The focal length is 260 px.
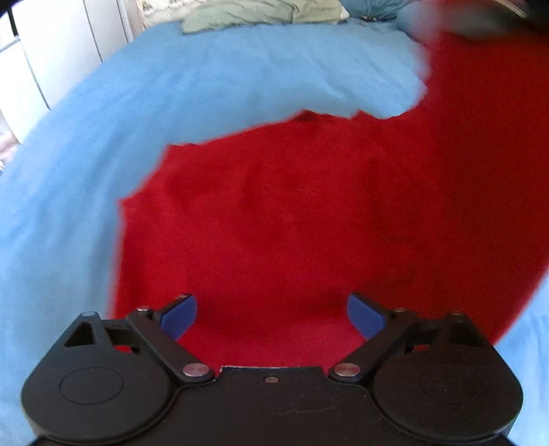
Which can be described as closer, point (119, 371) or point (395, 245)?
point (119, 371)

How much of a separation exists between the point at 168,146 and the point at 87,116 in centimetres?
24.9

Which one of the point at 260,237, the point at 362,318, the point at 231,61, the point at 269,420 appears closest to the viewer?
the point at 269,420

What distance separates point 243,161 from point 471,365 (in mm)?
225

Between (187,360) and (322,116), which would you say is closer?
(187,360)

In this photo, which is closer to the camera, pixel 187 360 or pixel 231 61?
pixel 187 360

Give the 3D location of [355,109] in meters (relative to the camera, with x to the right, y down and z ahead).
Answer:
(0.105, -0.163, 0.284)

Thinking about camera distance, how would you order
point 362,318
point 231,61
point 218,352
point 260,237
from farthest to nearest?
point 231,61 > point 260,237 > point 218,352 > point 362,318

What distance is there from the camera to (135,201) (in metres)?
0.20

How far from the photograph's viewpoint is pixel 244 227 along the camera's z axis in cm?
18.6

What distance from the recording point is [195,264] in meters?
0.17

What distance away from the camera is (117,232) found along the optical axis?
0.19m

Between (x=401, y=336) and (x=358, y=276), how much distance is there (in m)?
0.09

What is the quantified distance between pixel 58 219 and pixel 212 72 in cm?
34.9

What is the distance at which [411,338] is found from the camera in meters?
0.08

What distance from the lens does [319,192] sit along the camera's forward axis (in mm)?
202

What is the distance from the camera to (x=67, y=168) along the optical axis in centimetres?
24.9

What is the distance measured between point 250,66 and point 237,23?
54.8 centimetres

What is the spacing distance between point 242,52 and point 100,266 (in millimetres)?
506

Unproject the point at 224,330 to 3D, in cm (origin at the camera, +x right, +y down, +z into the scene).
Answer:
(-3.0, 5.7, 14.8)

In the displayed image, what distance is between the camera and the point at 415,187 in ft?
0.67

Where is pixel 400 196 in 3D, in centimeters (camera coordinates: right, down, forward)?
(10.9, -3.5, 19.8)

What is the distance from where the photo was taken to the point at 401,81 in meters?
0.35
